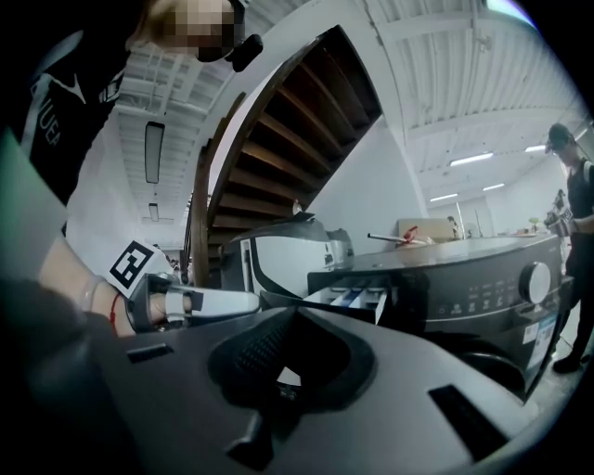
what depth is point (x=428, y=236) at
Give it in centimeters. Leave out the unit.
108.1

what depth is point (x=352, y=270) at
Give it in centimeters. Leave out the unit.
28.1

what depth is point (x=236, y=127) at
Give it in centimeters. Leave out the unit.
107.9

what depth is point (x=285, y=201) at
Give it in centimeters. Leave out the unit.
182.9

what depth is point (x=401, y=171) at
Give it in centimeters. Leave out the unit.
135.7

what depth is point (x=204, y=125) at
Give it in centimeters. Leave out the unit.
120.7

